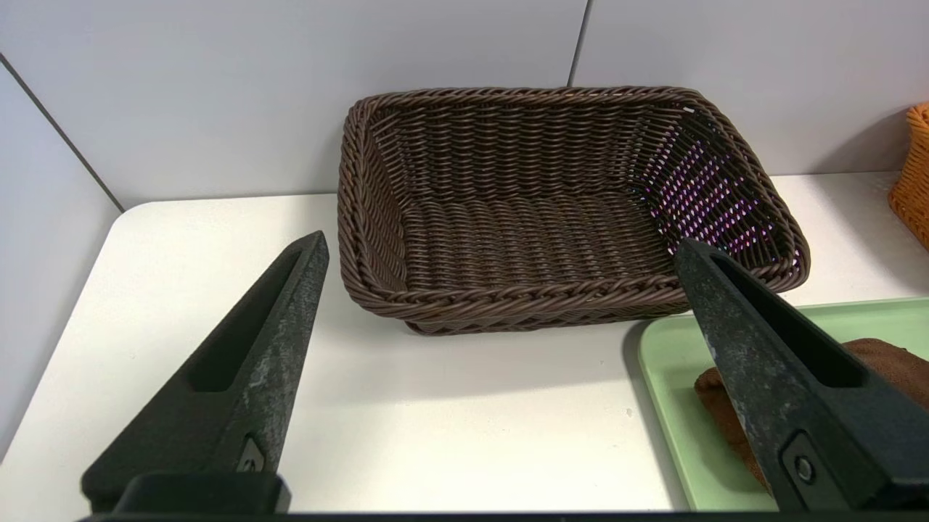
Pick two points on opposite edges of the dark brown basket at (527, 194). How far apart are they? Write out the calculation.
Real size ≈ 29.6 cm
Edges: (338, 216), (778, 195)
Apparent size = √((778 - 338)² + (216 - 195)²) = 441 px
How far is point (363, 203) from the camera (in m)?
0.310
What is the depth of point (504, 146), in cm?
39.7
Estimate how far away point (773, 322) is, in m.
0.090
